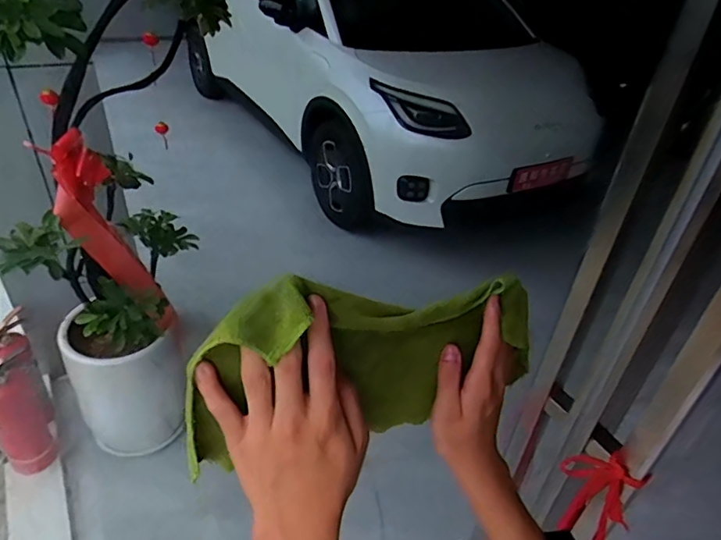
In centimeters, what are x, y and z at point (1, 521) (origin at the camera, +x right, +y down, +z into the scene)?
(-107.8, 75.7, 152.3)

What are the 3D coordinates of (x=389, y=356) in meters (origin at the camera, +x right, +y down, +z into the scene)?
(0.023, 0.068, 0.397)

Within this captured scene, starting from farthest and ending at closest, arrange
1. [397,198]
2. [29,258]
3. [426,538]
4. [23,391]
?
1. [397,198]
2. [23,391]
3. [426,538]
4. [29,258]

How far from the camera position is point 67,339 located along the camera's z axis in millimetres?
1489

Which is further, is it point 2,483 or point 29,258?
point 2,483

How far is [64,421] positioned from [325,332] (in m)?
1.81

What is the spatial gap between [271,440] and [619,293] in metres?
0.93

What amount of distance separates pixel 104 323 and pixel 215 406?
1139 mm

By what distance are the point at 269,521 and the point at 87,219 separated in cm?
108.2

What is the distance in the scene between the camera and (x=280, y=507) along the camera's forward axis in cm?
32.5

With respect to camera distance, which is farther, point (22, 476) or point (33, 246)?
point (22, 476)

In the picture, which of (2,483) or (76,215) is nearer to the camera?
(76,215)

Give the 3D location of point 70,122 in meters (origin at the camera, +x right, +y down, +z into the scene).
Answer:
(-0.643, -0.326, 1.123)

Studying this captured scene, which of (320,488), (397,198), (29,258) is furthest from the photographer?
(397,198)

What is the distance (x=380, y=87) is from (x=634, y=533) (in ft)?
6.91

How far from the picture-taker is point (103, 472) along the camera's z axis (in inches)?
63.56

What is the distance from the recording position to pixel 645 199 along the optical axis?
82.2cm

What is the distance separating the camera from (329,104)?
2.67 m

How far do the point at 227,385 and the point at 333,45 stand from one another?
8.438ft

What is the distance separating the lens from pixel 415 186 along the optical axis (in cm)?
267.2

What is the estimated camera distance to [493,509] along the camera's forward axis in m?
0.43

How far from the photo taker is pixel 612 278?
1026mm

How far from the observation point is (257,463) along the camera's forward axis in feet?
1.07
